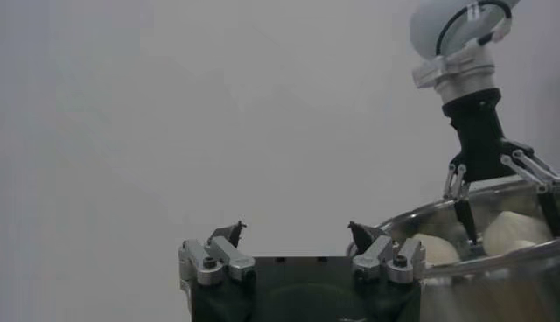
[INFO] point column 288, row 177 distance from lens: 0.650 meters
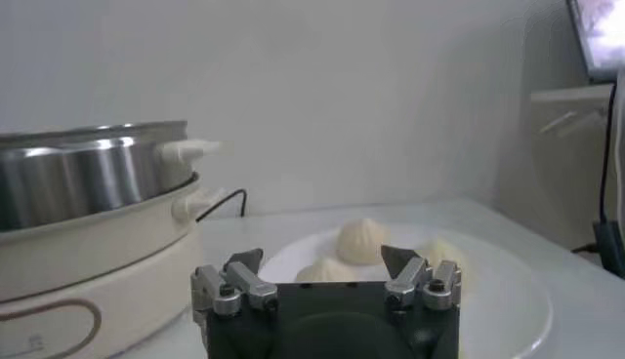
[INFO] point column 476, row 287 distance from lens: 0.378 meters
